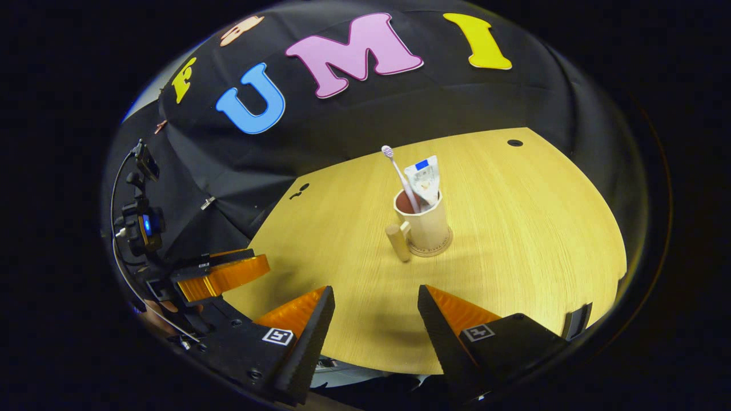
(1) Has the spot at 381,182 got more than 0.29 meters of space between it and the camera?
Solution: Yes.
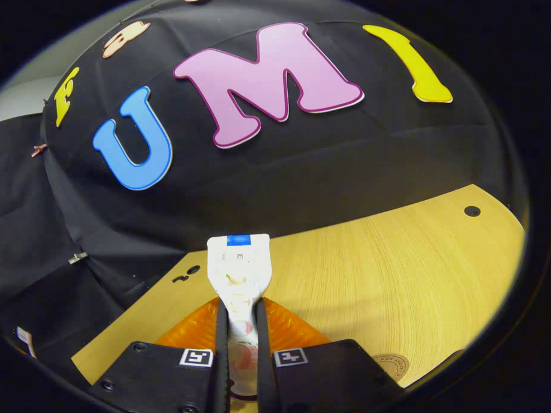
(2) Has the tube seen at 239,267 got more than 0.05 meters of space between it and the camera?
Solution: Yes.
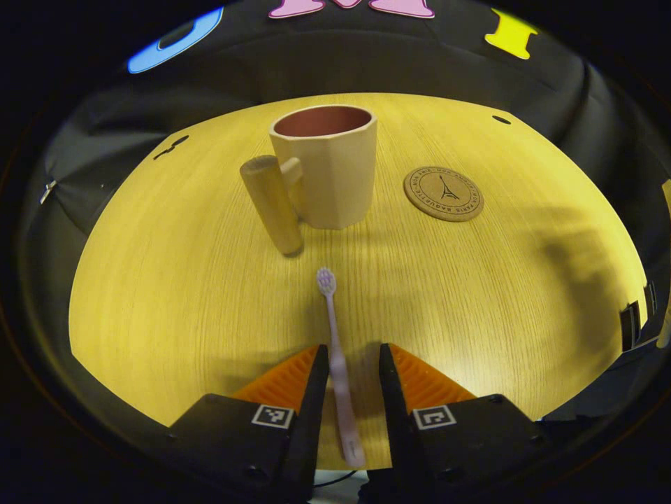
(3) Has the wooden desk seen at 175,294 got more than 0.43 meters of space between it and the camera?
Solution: No.
